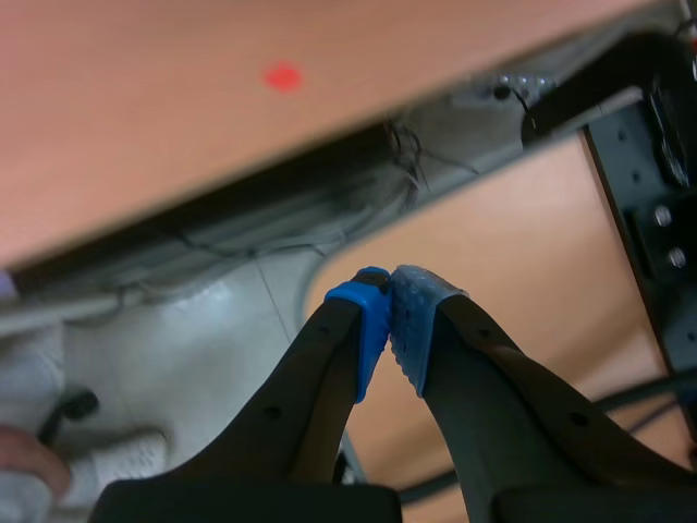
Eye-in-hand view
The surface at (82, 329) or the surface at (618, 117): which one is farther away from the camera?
surface at (82, 329)
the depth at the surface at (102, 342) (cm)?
110.0
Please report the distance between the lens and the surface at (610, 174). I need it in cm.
29.7
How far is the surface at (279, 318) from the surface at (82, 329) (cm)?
51.6
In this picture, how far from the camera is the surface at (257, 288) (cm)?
108.0
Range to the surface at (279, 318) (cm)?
108.4
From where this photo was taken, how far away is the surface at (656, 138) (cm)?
29.1
